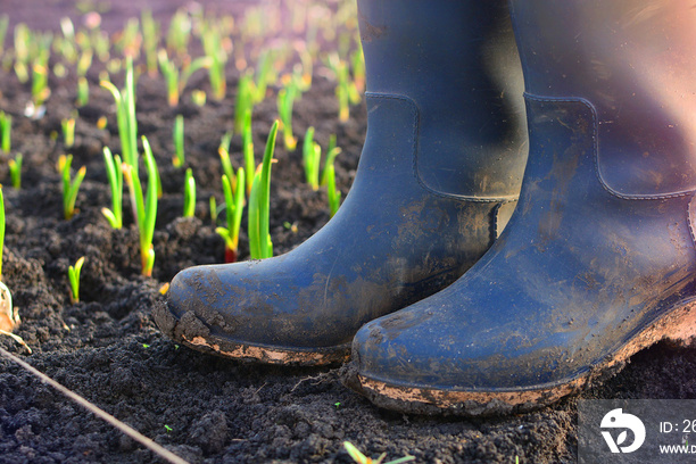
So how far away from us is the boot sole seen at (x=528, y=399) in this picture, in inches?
24.0 inches.
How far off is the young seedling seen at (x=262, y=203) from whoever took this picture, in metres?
0.735 metres.
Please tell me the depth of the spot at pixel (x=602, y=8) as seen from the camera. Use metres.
0.585 metres.
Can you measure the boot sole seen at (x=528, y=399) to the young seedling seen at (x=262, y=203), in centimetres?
24.5 centimetres.
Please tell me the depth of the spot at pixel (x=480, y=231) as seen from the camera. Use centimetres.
68.9 centimetres.
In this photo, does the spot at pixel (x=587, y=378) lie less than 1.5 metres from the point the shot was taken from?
Yes.
